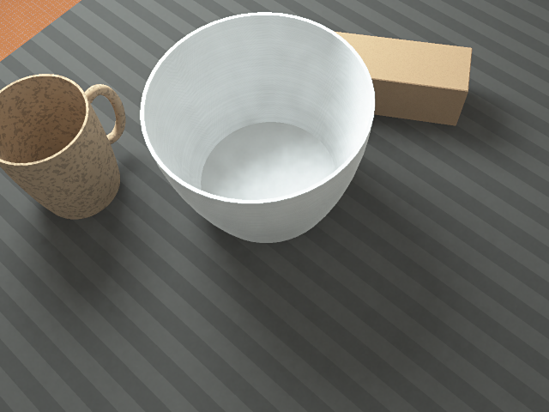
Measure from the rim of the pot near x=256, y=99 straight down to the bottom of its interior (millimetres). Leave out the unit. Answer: 128
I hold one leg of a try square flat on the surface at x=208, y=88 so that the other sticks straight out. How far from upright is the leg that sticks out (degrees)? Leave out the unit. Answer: 79
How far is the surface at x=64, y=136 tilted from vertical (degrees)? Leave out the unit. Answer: 6
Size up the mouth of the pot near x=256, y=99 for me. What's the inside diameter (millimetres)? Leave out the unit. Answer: 186
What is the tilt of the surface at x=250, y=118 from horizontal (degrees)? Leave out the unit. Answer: 72
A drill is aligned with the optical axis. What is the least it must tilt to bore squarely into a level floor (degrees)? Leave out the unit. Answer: 27
